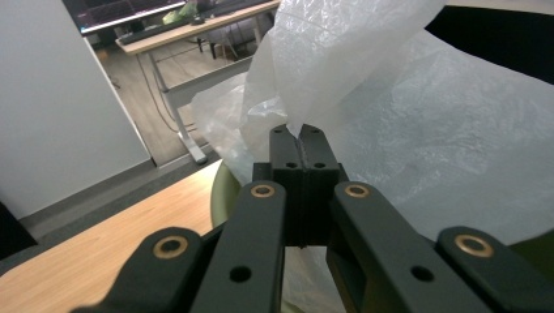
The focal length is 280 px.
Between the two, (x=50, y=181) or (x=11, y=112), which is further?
(x=50, y=181)

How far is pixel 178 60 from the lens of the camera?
4072 mm

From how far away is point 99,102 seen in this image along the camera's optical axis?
1.503 meters

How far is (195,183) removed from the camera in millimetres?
524

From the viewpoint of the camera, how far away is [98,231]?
469 millimetres

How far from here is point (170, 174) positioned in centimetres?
171.5

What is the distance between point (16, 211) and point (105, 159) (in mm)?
482

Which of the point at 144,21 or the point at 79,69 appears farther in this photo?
the point at 144,21

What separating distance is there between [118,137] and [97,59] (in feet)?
1.408

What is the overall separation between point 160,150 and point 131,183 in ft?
1.071

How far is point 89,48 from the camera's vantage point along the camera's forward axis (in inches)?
54.87

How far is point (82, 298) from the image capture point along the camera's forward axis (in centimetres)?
36.7

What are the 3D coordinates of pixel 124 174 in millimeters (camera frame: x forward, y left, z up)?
(1718, 926, -107)

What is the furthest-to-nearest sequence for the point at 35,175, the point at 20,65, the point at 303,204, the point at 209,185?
1. the point at 35,175
2. the point at 20,65
3. the point at 209,185
4. the point at 303,204

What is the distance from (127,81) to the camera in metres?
3.704

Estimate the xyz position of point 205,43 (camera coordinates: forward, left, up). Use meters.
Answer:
(4.414, 1.111, 1.766)

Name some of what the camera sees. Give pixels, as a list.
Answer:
- film [405, 131]

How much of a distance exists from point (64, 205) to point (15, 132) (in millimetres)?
468
